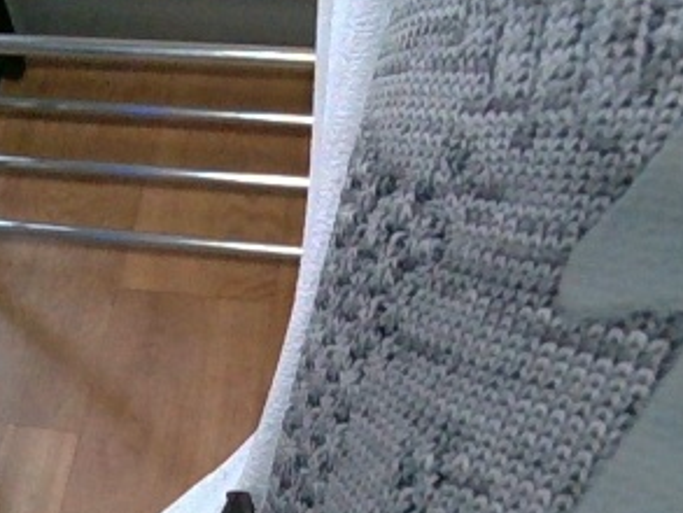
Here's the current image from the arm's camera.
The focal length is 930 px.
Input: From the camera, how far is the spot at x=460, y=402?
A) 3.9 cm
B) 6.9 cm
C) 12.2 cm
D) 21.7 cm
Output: B
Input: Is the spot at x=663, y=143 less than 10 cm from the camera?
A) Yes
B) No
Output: A
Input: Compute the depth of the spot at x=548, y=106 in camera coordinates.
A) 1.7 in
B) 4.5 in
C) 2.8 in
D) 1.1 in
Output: C
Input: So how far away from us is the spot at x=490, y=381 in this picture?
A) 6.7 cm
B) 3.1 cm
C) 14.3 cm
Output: A
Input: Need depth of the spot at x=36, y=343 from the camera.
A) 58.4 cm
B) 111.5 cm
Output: A
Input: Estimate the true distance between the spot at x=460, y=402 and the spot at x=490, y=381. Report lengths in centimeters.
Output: 0.3 cm
